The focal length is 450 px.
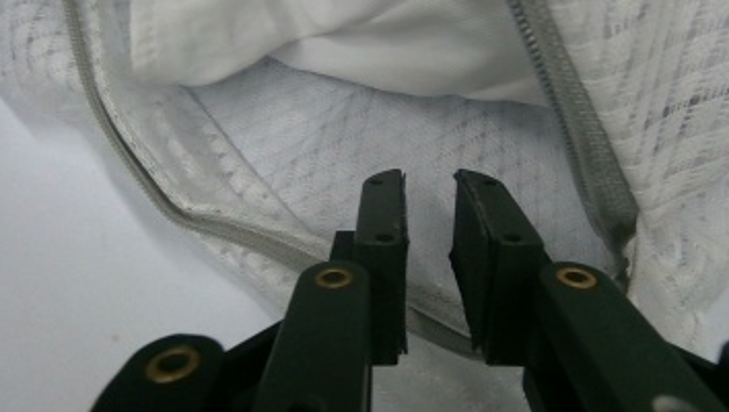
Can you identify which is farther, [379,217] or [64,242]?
[64,242]

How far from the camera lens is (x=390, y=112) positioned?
12.2 centimetres

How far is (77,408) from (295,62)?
0.349 feet

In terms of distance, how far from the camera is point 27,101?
0.142 m

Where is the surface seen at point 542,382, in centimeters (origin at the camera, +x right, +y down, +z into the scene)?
(2.7, 2.6, 6.6)

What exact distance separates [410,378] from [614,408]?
5.9 cm

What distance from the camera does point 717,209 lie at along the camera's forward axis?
0.115 m

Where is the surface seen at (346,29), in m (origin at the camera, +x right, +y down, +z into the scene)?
(-0.004, -0.046, 0.116)

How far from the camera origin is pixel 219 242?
113 mm

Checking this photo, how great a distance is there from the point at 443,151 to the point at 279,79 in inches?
2.01

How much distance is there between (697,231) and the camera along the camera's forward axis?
10.5 cm

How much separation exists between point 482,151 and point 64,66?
115mm

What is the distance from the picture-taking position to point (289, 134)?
0.401 ft

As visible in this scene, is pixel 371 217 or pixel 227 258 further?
pixel 227 258

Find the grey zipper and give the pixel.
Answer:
[575, 141]

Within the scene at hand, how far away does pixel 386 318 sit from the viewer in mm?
75

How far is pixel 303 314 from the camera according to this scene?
6.2 cm

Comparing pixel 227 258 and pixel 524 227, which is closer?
pixel 524 227
